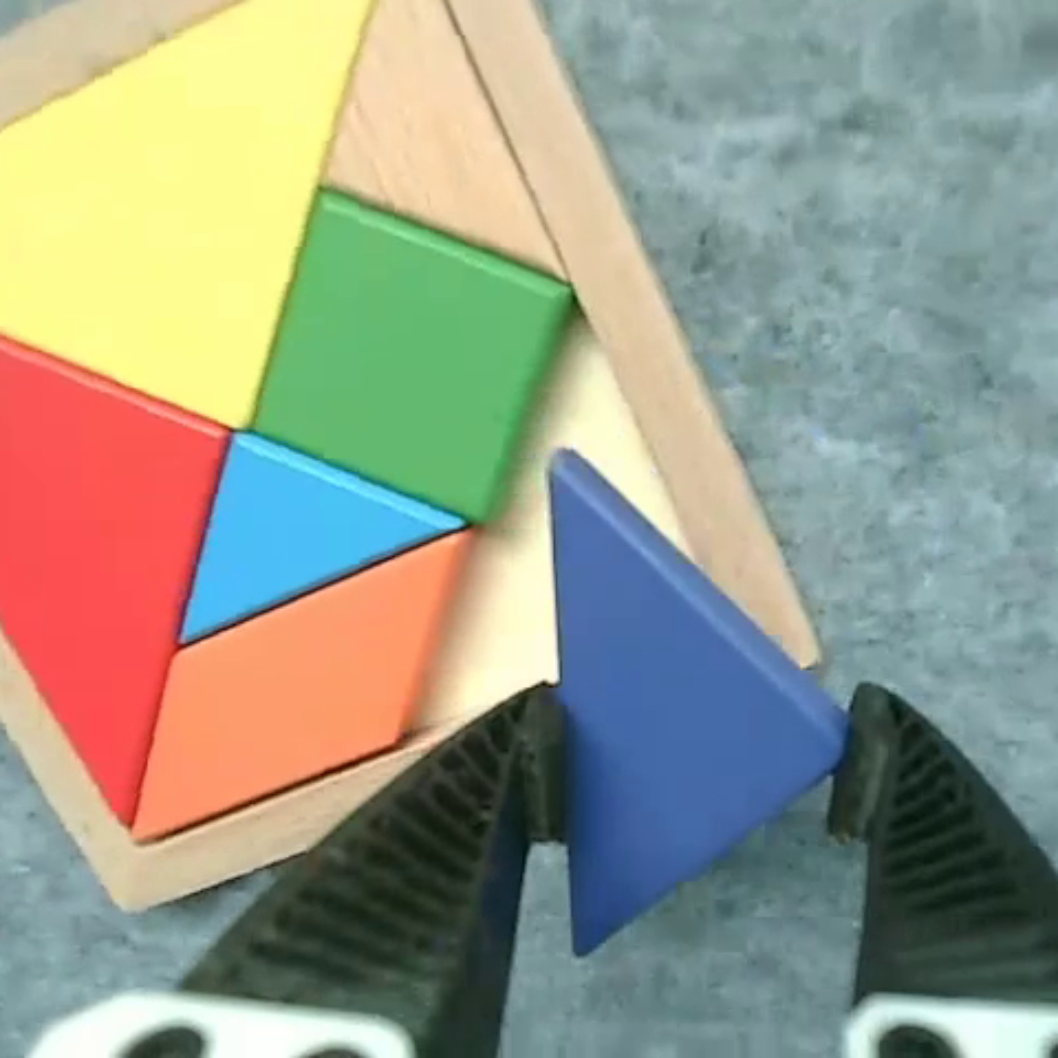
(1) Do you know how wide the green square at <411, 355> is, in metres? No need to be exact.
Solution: 0.04 metres
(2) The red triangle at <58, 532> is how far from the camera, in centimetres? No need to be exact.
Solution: 15 centimetres
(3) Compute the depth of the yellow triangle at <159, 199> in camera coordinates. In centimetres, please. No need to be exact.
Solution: 14 centimetres
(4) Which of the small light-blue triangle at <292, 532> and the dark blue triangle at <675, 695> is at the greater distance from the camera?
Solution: The small light-blue triangle
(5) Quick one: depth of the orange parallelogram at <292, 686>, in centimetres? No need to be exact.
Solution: 15 centimetres
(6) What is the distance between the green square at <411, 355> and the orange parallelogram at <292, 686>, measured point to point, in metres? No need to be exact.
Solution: 0.06 metres
